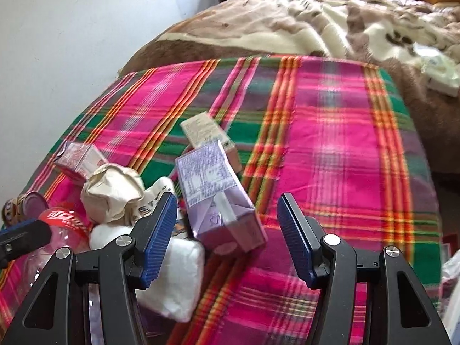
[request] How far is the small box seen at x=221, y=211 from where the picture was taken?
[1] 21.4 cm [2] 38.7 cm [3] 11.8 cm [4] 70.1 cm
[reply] [3] 11.8 cm
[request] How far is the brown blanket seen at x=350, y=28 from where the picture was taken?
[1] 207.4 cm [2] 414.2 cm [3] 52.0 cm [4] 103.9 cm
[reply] [3] 52.0 cm
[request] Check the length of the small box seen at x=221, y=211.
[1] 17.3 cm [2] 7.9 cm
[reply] [2] 7.9 cm
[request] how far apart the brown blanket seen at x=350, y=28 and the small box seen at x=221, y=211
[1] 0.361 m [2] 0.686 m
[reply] [2] 0.686 m
